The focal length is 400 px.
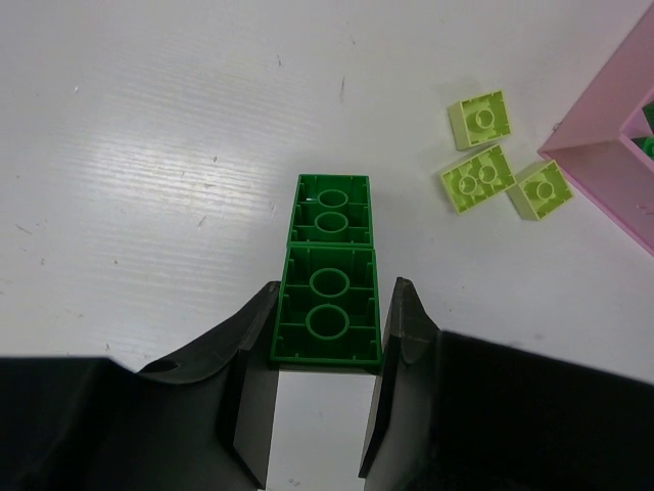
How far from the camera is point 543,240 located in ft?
1.007

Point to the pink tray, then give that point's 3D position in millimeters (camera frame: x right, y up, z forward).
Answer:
(603,153), at (172, 59, 247)

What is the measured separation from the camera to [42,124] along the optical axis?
25.8 centimetres

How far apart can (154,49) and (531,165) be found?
276 mm

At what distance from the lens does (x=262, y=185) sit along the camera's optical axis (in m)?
0.279

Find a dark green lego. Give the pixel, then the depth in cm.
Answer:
[329, 268], 14.0 cm

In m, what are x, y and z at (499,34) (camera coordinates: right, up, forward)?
(0.123, 0.153, 0.283)

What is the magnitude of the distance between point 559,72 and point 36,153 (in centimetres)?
36.9

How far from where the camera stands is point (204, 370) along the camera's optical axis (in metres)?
0.074

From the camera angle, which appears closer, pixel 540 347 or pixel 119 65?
pixel 119 65

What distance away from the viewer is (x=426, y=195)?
0.292 m

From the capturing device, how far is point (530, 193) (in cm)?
28.5

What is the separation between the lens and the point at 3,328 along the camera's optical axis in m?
0.272

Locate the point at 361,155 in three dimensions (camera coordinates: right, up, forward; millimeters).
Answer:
(24, 66, 284)

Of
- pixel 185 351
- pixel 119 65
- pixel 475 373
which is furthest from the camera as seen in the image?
pixel 119 65

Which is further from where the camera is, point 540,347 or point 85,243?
point 540,347

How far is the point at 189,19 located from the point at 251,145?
8.9cm

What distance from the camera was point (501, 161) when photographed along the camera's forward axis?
274 mm

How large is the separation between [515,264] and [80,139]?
1.056 feet
